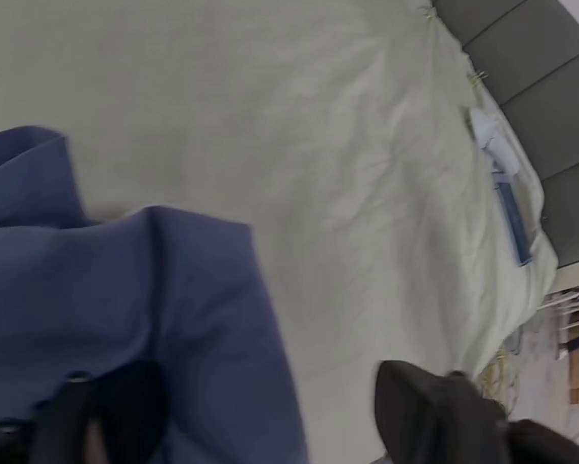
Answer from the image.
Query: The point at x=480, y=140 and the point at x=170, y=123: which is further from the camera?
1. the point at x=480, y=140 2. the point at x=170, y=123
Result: 1. the point at x=480, y=140
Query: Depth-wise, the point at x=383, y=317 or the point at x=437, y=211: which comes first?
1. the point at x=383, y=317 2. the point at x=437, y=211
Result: 1. the point at x=383, y=317
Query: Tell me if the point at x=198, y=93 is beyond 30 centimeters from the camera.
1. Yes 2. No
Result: 2. No
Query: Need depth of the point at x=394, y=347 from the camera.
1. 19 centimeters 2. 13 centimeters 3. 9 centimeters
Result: 1. 19 centimeters
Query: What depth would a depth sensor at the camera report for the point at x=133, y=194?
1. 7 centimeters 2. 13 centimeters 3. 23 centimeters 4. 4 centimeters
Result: 2. 13 centimeters
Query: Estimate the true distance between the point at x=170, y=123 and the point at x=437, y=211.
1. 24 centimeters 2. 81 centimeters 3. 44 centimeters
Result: 1. 24 centimeters
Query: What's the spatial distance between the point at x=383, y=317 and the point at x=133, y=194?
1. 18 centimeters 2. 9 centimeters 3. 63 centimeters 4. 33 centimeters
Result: 1. 18 centimeters
